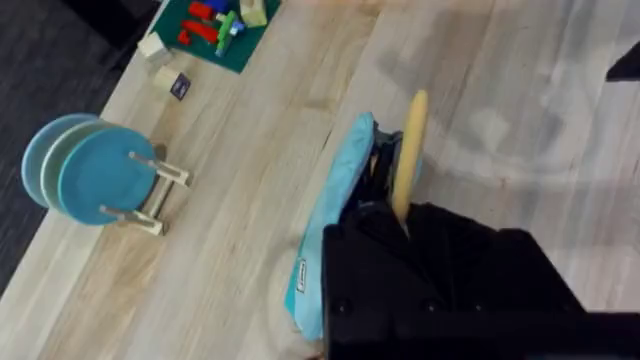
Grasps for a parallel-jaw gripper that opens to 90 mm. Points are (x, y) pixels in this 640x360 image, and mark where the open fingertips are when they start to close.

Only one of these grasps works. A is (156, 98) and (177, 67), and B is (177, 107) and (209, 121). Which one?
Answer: A

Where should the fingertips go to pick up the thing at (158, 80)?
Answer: [[165, 113], [189, 63]]

